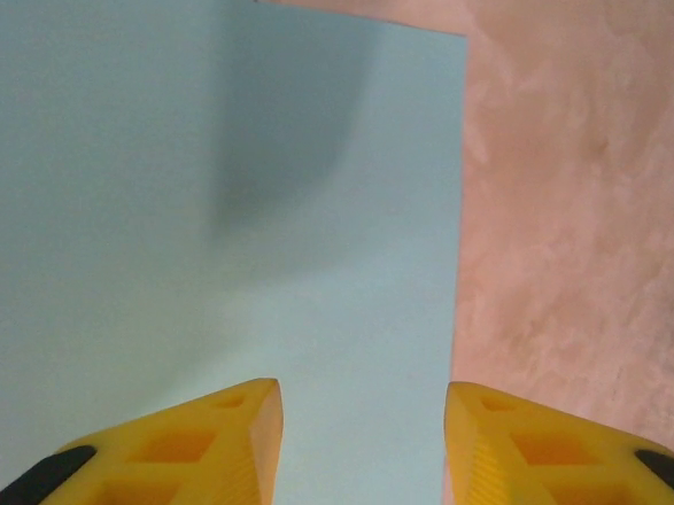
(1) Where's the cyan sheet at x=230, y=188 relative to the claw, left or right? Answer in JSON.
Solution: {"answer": "left"}
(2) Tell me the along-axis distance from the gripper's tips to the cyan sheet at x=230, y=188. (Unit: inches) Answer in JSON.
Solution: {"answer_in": 0.9}
